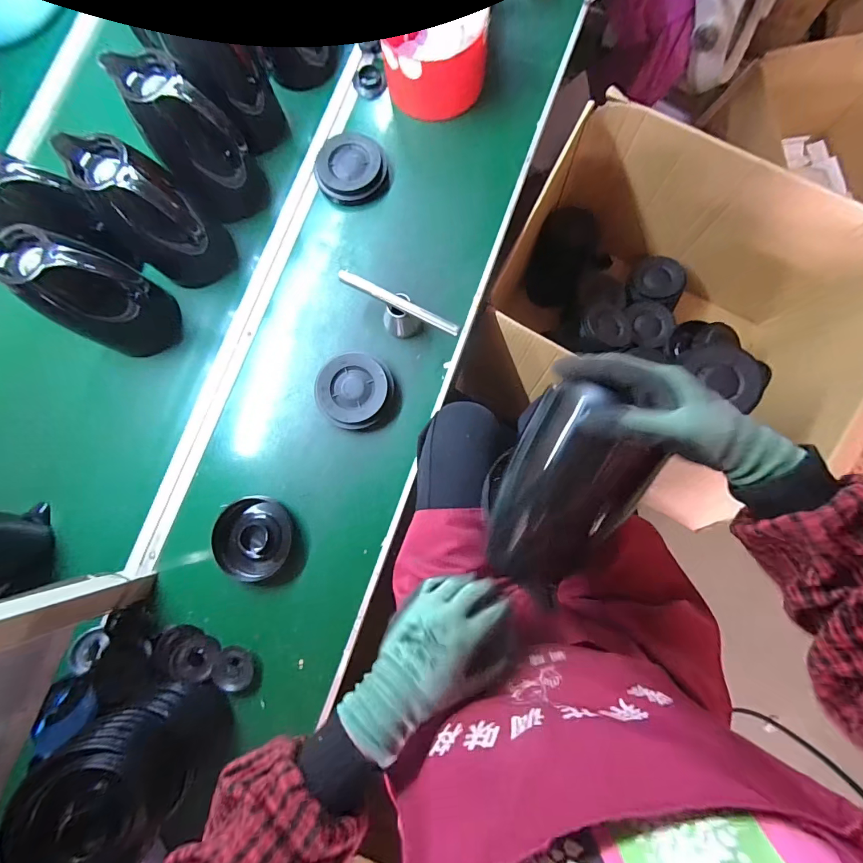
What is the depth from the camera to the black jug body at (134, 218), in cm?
57.1
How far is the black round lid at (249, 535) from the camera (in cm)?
58.9
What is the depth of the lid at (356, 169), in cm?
66.4
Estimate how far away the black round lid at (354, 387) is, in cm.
61.3
